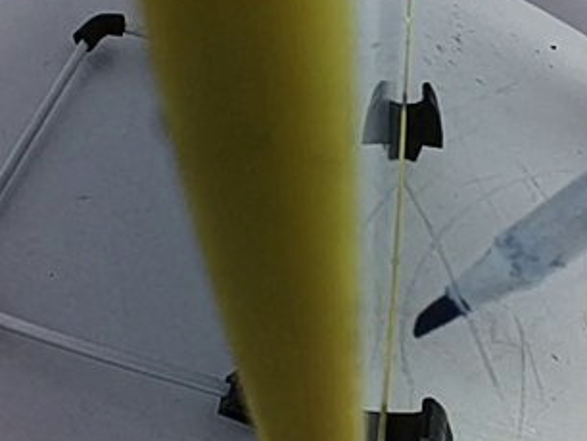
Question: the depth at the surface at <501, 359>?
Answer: 25.4 centimeters

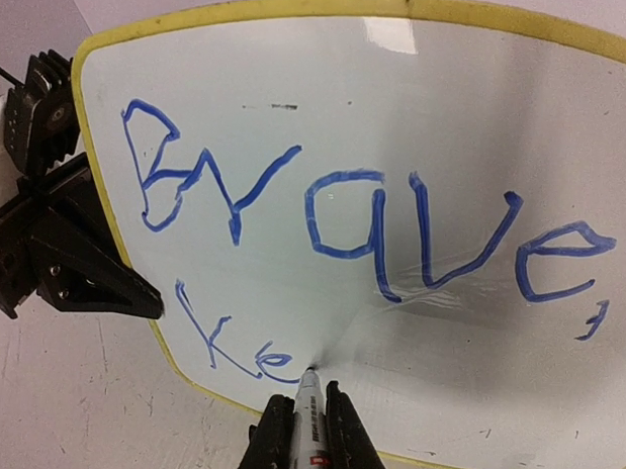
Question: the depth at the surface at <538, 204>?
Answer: 7.1 centimeters

